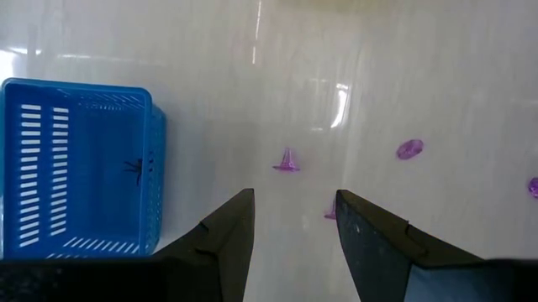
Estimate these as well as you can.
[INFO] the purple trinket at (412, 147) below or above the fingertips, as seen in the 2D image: above
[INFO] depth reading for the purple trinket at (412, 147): 24.6 cm
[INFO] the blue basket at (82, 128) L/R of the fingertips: left
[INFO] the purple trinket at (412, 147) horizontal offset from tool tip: right: 11.7 cm
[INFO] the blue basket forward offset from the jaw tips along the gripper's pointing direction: 14.8 cm
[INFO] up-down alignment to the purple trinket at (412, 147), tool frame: down: 2.3 cm
